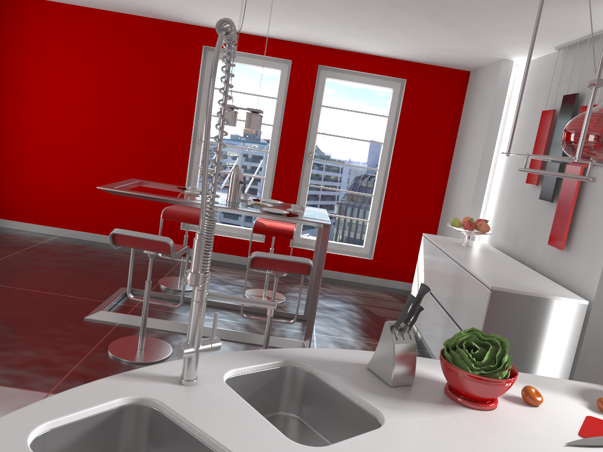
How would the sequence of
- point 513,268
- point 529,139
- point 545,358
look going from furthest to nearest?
point 529,139, point 513,268, point 545,358

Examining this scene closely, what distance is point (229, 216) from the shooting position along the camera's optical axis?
624 cm

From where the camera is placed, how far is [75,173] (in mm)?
6034

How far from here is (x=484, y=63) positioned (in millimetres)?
5291

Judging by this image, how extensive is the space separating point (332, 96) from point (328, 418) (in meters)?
4.91

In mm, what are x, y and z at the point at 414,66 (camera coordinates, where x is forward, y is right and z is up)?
(5832, 1266, 1779)

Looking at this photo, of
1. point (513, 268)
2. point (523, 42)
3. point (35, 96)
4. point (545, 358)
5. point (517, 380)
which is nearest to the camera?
point (517, 380)

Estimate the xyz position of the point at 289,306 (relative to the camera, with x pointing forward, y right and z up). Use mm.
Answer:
(4936, -114, -765)

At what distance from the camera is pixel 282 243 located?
20.2 ft

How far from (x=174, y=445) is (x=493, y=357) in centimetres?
93

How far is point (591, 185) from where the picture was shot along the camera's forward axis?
348 cm

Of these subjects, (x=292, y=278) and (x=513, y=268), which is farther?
(x=292, y=278)

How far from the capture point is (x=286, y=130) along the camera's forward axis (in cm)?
595

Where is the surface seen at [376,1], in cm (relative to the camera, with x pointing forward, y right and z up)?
(370, 53, 159)

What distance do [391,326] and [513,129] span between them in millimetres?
732

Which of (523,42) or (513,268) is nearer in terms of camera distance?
(513,268)

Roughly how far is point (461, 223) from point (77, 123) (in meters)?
4.33

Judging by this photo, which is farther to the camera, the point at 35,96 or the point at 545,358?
the point at 35,96

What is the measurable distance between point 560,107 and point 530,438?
3.37 meters

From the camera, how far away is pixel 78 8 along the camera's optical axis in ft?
18.8

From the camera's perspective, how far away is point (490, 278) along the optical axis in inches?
133

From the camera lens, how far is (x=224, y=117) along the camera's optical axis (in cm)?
128

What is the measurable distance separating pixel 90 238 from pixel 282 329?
9.93 feet
